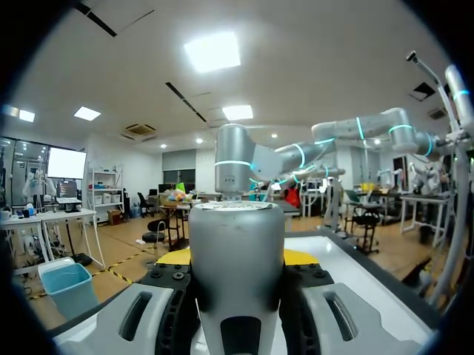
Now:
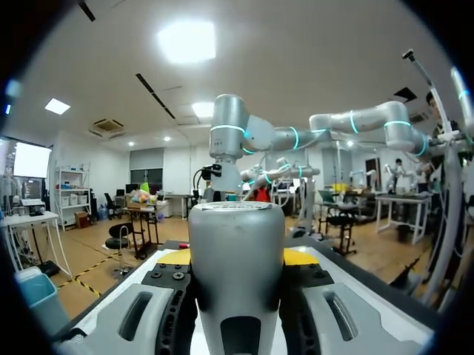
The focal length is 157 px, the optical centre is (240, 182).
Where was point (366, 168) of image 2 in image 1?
[394, 167]
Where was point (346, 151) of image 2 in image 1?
[373, 150]
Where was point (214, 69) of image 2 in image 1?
[240, 76]
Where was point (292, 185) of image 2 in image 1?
[320, 184]
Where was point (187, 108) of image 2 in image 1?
[217, 112]
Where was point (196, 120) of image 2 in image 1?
[227, 123]
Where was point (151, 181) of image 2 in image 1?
[185, 181]
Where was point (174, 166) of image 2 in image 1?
[206, 167]
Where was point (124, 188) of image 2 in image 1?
[156, 188]
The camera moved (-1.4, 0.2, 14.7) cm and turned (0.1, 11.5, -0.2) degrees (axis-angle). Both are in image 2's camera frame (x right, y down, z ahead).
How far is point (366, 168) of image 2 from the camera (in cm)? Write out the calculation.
Match in image 1: (394, 167)
Lens distortion: too large to triangulate
Depth by eye: about 413.7 cm
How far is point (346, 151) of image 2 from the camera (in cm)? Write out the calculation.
Match in image 1: (373, 150)
Lens distortion: too large to triangulate
Depth by eye: about 414.4 cm
